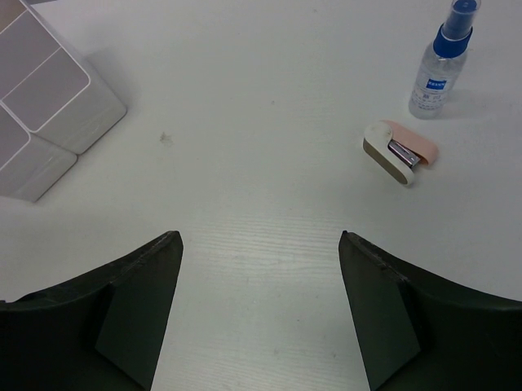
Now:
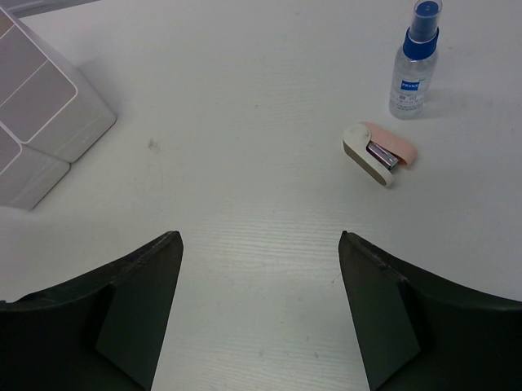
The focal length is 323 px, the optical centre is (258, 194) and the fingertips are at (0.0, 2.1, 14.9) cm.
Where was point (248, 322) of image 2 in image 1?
[263, 320]
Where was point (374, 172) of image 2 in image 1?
[395, 170]
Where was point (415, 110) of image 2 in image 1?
[436, 110]
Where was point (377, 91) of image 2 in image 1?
[397, 90]
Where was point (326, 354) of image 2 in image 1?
[344, 354]
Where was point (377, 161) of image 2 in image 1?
[398, 160]
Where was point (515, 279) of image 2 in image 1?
out of view
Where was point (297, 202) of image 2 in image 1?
[314, 199]
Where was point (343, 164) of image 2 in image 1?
[363, 162]
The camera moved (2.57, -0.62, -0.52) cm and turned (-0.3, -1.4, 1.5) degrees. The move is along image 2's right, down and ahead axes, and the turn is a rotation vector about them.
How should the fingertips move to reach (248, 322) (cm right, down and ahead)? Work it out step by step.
Match in image 1: (263, 320)
Lens distortion: small
Without the rotation = (263, 320) rotated by (0.3, 1.4, -1.5) degrees = (274, 318)
Disparity in x = 274 - 248 = 26 px
Pixels from centre = 274 - 258 = 16 px
Depth = (focal length × move right - pixels from centre × move ahead) / disparity = (323 × 2.57 - 16 × (-0.52)) / 26 = (830.11 - (-8.32)) / 26 = 838.43 / 26 = 32.2 cm
Right of the camera ≈ -1.0 cm
Down from the camera ≈ 13.0 cm
From the fingertips = (right, down, depth) - fingertips = (-1.0, 13.0, 32.2) - (0.0, 2.1, 14.9) = (-1.0, 10.9, 17.3) cm
Between the fingers? no
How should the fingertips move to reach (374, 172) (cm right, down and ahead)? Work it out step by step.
Match in image 1: (395, 170)
Lens distortion: small
Without the rotation = (395, 170) rotated by (0.3, 1.4, -1.5) degrees = (404, 164)
Disparity in x = 404 - 374 = 30 px
Pixels from centre = 404 - 258 = 146 px
Depth = (focal length × move right - pixels from centre × move ahead) / disparity = (323 × 2.57 - 146 × (-0.52)) / 30 = (830.11 - (-75.92)) / 30 = 906.03 / 30 = 30.2 cm
Right of the camera ≈ 11.0 cm
Down from the camera ≈ -2.1 cm
From the fingertips = (right, down, depth) - fingertips = (11.0, -2.1, 30.2) - (0.0, 2.1, 14.9) = (11.0, -4.2, 15.3) cm
Between the fingers? no
